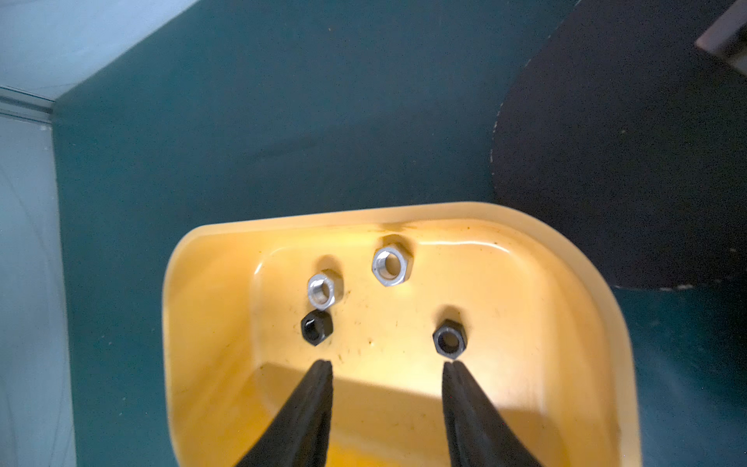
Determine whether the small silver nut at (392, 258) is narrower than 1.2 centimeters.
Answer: No
